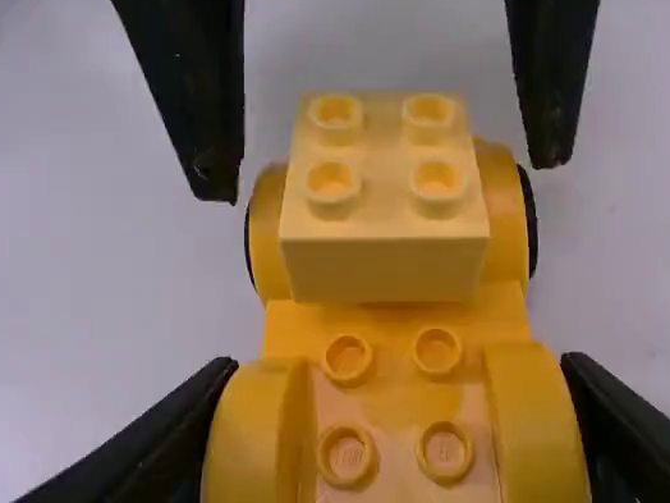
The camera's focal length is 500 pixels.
- Relative to the gripper's current aim, how far over and up or down is the black wheel at column 532, row 227 (metres)? Count left and up as positive.
= [-0.028, 0.021]
- Distance the end effector must still advance to come level with the black wheel at column 532, row 227 (metres)?
= 0.024
